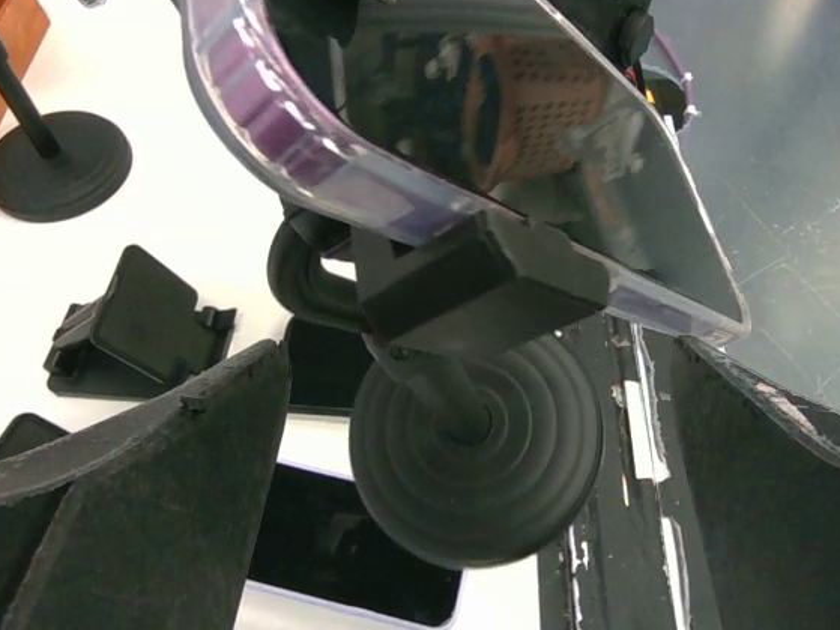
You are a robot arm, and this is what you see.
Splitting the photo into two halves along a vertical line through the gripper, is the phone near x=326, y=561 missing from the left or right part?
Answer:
right
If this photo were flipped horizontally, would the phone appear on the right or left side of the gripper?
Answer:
right
